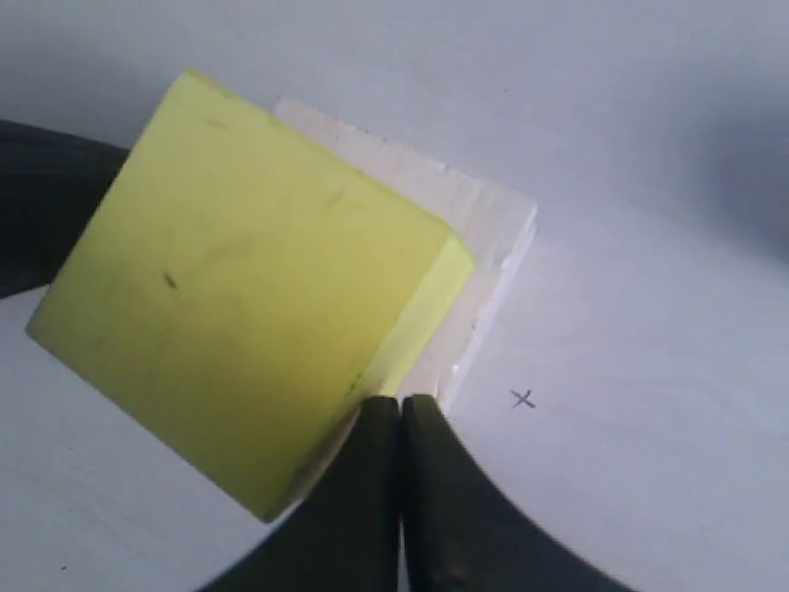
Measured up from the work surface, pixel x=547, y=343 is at 0.0 cm.
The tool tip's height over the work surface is 12.1 cm.
